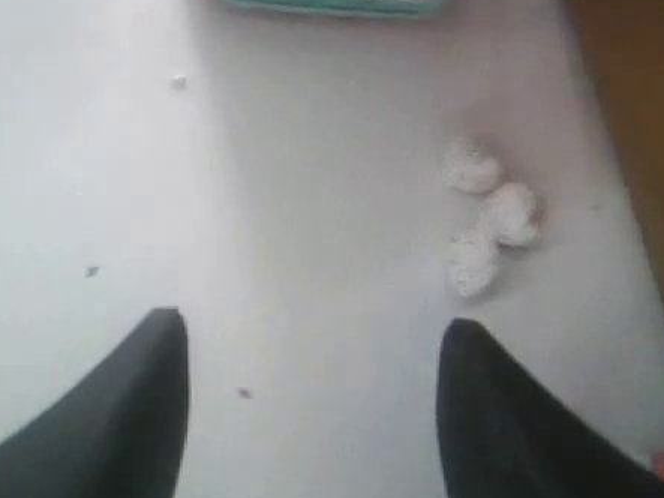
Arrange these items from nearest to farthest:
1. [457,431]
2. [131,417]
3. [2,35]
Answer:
[131,417]
[457,431]
[2,35]

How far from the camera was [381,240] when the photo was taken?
0.23 meters

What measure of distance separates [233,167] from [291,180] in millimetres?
19

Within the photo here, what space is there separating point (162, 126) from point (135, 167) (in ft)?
0.05

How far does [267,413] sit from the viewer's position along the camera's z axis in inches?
9.13

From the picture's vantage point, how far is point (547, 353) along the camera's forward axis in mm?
238

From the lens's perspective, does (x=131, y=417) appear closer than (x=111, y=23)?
Yes

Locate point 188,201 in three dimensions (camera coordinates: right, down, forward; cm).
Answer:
(-4.5, -1.5, 23.0)

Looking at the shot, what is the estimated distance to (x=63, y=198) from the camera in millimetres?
228

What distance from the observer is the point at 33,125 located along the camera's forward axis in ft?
0.74

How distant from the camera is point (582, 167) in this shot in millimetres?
239

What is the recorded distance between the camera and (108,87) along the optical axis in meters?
0.23

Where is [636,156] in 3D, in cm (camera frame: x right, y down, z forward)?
(9.6, -2.9, 23.4)

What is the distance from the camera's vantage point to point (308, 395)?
9.17 inches

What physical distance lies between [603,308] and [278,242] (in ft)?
0.34

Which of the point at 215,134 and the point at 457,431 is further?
the point at 215,134

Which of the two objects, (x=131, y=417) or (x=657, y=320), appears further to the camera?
(x=657, y=320)

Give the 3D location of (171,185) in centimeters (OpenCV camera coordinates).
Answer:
(-5.0, -2.0, 23.0)

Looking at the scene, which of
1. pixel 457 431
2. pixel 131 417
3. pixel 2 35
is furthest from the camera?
pixel 2 35

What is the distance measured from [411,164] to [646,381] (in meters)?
0.10

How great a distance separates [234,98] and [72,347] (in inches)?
3.58

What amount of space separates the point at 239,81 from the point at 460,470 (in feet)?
0.51

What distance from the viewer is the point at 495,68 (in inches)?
9.33
